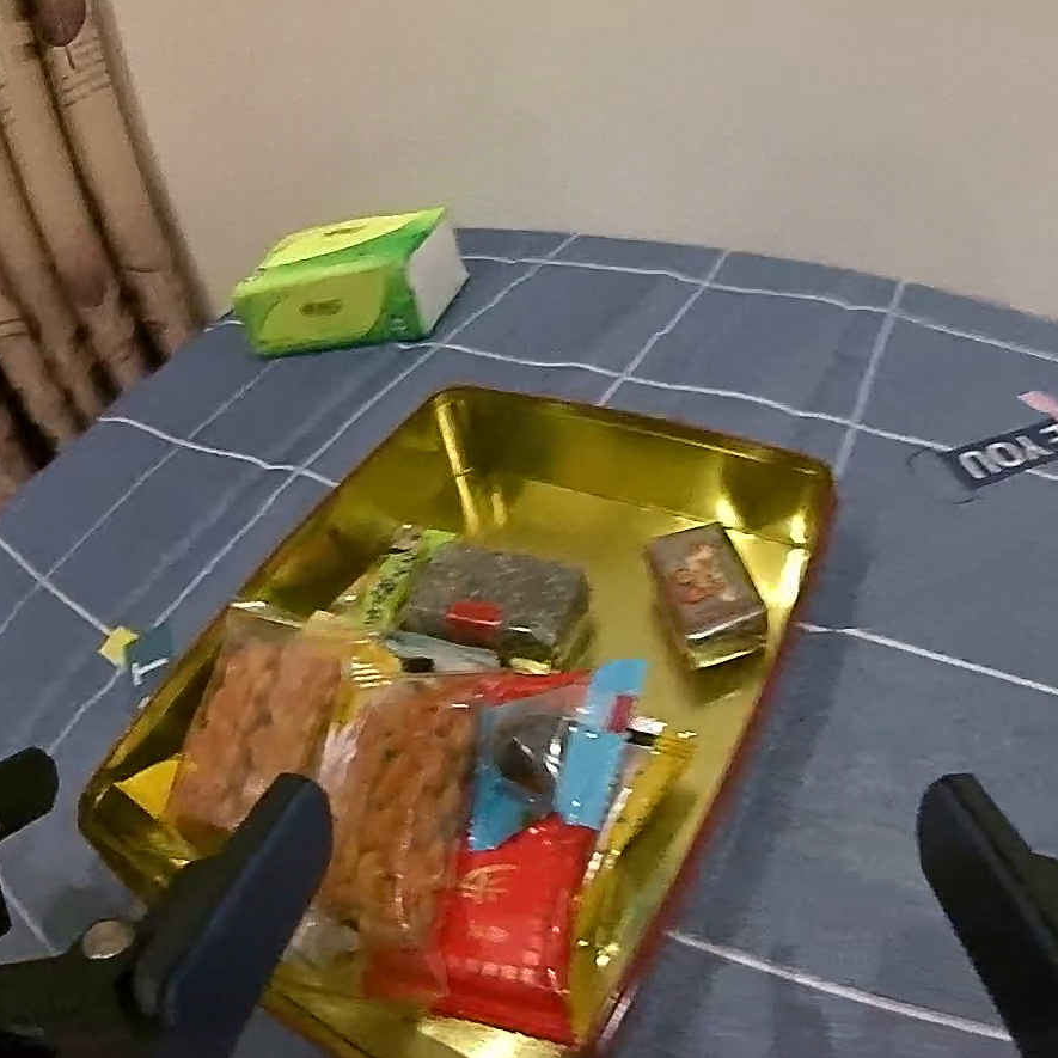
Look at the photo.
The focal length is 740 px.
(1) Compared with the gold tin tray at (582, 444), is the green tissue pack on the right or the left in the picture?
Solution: Left.
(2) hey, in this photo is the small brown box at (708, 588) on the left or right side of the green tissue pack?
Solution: Right.
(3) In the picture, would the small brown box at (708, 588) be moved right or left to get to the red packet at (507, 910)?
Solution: Left.
